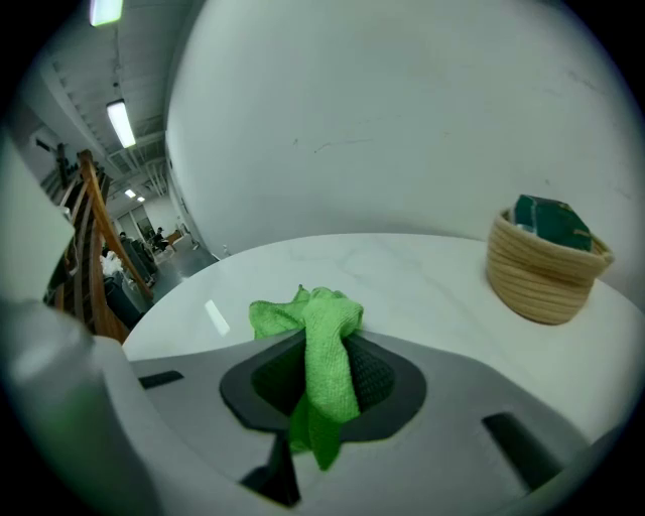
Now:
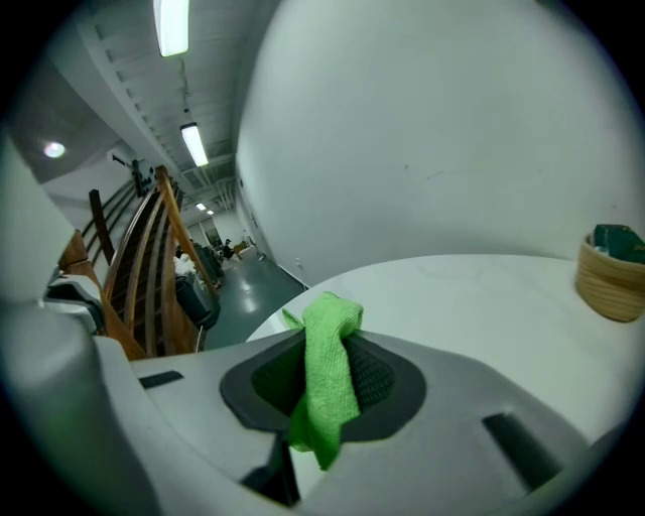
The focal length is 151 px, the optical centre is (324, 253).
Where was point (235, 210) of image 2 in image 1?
[168, 194]
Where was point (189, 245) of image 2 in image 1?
[116, 240]
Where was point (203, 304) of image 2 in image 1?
[135, 306]
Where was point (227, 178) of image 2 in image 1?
[157, 159]
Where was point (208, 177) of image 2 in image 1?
[136, 160]
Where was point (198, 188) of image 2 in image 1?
[126, 173]
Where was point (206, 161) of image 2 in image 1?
[133, 141]
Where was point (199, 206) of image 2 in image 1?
[128, 192]
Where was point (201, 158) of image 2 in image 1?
[128, 138]
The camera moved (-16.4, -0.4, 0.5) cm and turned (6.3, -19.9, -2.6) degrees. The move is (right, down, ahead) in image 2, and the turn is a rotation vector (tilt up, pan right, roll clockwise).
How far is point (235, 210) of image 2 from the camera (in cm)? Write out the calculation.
Same point in image 1: (168, 194)
Lens distortion: too large to triangulate
Depth by eye: about 428.5 cm
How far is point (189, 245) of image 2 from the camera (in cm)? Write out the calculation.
Same point in image 1: (116, 240)
Lens distortion: too large to triangulate
Depth by eye: about 181.3 cm
